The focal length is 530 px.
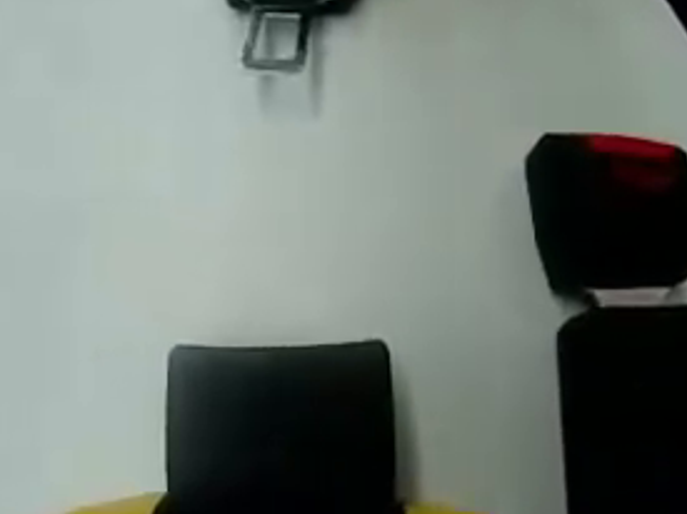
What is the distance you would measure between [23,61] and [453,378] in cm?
20.0

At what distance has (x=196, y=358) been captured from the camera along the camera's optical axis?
0.106 m

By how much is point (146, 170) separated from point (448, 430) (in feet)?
0.397

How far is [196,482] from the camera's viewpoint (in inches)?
3.65

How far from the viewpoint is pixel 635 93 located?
0.614ft

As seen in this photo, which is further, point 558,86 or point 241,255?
point 558,86

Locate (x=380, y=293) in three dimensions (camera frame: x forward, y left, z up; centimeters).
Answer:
(15.0, -1.1, -1.0)

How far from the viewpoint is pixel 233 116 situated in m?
0.170

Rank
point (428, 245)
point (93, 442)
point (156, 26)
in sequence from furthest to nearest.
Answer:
point (156, 26)
point (428, 245)
point (93, 442)

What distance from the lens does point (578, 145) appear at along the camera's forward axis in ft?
0.449

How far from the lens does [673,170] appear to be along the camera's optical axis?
0.438 ft

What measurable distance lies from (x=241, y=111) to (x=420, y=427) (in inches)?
4.54

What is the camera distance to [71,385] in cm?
13.3

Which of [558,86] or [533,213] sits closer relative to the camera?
[533,213]

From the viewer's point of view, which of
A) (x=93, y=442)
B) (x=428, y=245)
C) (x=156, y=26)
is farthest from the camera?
(x=156, y=26)

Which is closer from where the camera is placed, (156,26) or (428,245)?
(428,245)

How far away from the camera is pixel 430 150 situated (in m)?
0.169

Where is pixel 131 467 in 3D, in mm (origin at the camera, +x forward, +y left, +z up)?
(127, 56, -58)

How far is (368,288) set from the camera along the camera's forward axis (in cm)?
15.0

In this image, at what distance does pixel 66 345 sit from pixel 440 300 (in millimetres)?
109

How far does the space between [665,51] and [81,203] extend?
0.827 feet

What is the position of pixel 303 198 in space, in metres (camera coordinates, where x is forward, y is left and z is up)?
(0.160, 0.012, 0.018)

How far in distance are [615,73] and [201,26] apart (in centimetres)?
16.9
